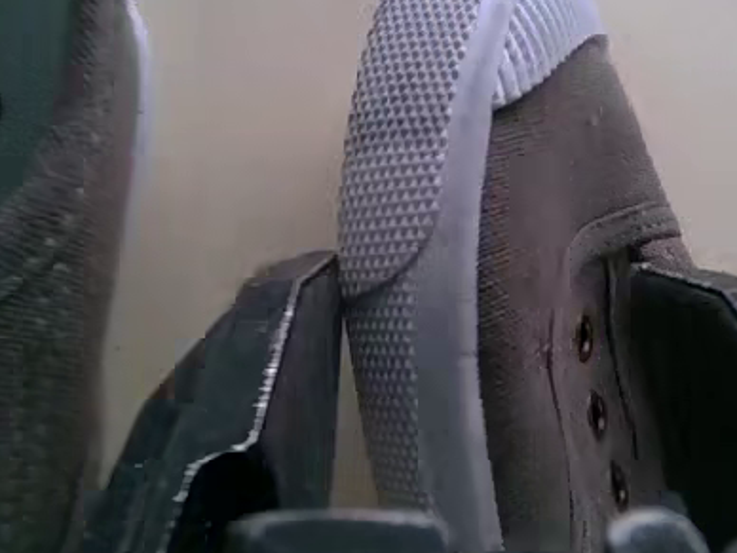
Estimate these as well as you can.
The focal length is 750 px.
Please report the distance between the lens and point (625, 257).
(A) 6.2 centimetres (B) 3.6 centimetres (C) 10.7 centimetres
C
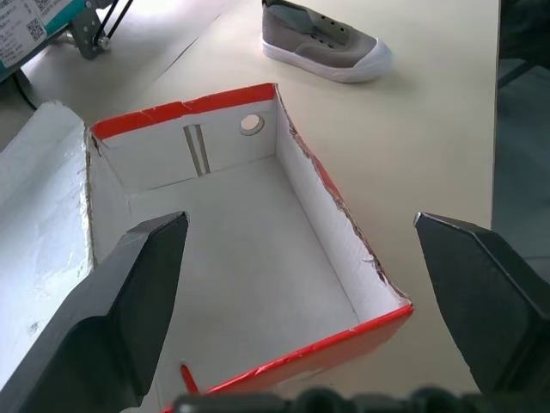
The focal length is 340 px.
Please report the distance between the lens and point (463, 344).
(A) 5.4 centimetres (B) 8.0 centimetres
B
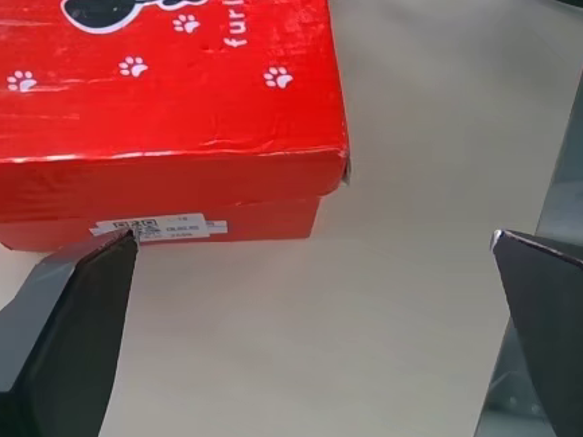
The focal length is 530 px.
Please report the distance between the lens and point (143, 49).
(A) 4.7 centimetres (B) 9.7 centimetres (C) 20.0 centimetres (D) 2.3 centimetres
C
